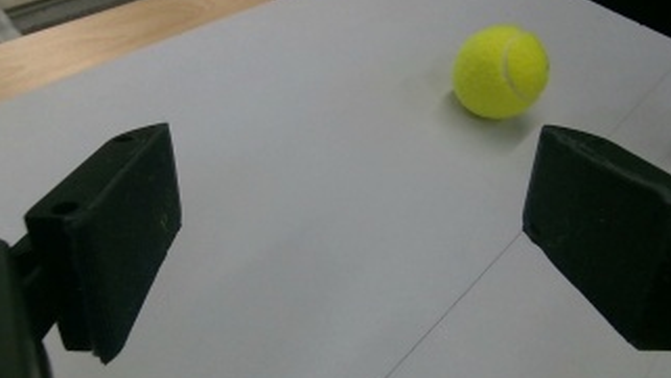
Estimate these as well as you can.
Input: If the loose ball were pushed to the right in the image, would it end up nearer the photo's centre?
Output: no
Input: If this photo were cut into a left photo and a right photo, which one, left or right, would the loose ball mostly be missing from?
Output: left
